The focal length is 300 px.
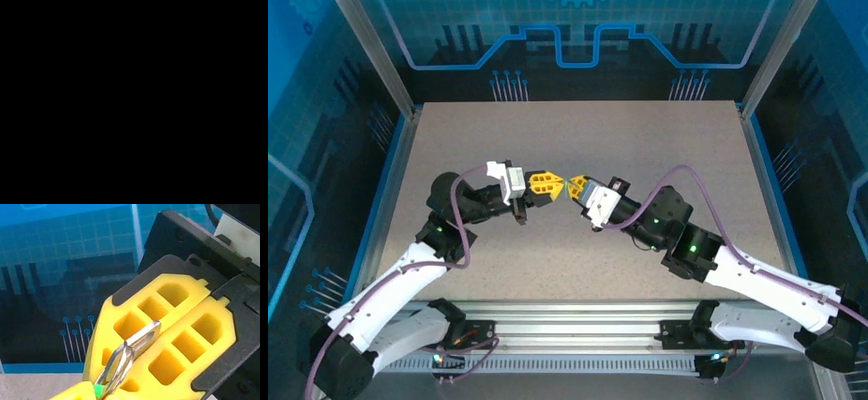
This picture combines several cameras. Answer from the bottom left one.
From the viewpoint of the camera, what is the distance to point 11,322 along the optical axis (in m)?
0.866

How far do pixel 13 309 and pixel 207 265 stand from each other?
0.803m

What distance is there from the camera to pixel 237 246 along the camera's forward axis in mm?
152

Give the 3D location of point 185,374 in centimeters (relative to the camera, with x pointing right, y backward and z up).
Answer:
(1.8, -10.6, -2.5)

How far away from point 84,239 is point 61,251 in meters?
0.069

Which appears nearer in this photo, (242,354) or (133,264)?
(242,354)

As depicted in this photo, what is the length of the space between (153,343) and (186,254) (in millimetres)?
57

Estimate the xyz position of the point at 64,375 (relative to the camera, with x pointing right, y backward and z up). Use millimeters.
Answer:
(-177, -806, -198)

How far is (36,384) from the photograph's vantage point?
2.549 ft

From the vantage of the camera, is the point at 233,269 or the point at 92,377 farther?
the point at 233,269

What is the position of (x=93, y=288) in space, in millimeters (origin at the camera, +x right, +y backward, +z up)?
(-97, -786, 36)

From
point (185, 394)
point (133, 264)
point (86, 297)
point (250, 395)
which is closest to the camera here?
point (185, 394)

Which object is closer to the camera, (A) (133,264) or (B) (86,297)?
(A) (133,264)

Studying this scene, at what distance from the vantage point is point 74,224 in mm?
728

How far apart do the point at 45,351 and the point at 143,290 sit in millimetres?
816

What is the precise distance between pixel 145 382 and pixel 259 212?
0.239 feet

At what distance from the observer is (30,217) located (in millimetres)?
736

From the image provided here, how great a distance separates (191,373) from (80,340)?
2.505 ft

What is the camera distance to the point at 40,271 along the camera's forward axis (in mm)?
789

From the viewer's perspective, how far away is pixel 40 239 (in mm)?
755

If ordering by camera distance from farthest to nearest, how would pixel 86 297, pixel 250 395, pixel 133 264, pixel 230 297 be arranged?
pixel 86 297 → pixel 133 264 → pixel 250 395 → pixel 230 297

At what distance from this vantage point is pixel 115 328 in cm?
11.7

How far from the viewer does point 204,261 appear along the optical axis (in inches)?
5.65
